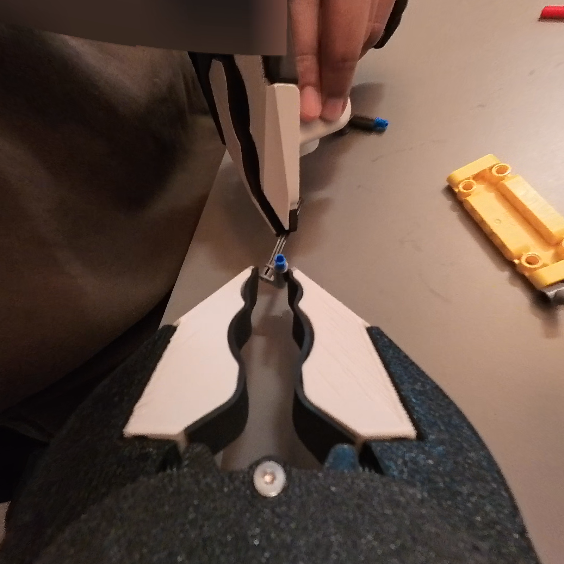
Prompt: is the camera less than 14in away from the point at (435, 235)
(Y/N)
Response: Y

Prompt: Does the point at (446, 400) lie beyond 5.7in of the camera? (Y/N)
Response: N

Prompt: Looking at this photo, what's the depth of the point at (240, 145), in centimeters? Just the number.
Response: 15.7

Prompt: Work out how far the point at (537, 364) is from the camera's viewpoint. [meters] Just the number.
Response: 0.117

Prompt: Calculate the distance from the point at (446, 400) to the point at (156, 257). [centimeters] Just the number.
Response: 20.6

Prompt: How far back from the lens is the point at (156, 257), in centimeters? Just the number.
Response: 21.7

